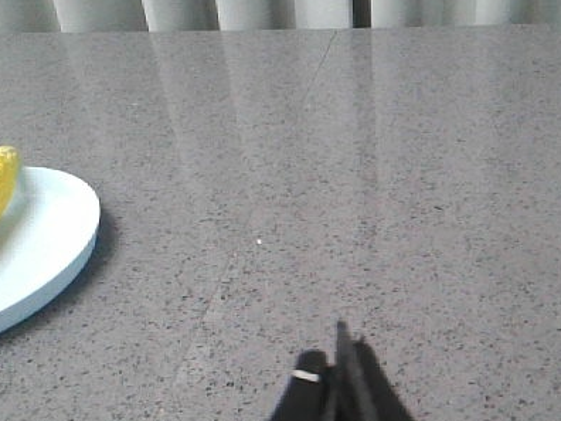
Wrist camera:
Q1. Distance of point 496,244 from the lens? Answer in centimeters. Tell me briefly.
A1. From the viewpoint of this photo, point 496,244 is 40.6cm away.

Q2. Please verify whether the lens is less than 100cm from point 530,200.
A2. Yes

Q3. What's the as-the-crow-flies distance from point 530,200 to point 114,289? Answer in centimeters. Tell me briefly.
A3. Measured point to point, point 530,200 and point 114,289 are 26.5cm apart.

